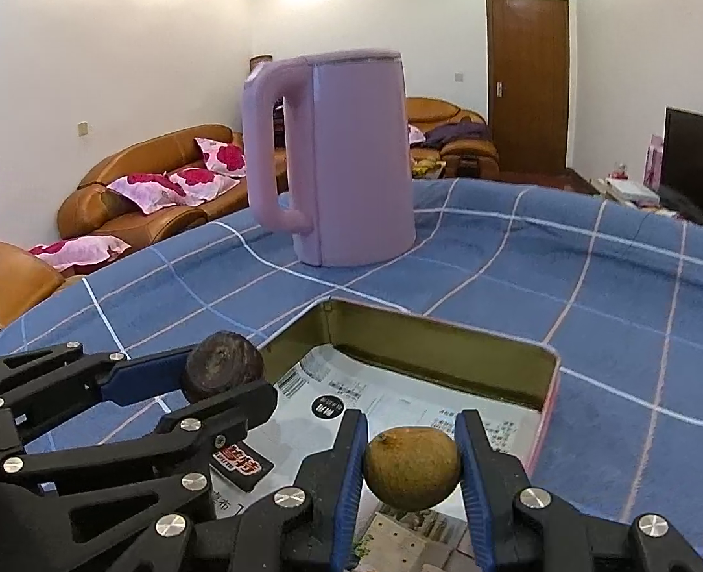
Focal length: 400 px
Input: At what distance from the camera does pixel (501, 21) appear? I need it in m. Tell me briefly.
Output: Estimated at 3.28 m.
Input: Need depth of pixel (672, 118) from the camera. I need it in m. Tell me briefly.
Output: About 1.35 m from the camera.
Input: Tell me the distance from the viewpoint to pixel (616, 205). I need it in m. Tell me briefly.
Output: Looks like 0.33 m.
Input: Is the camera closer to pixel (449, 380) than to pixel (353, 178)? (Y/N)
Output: Y
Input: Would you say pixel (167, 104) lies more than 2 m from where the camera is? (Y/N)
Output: Y
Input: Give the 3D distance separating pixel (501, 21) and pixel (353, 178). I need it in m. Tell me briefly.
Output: Estimated: 4.23 m.
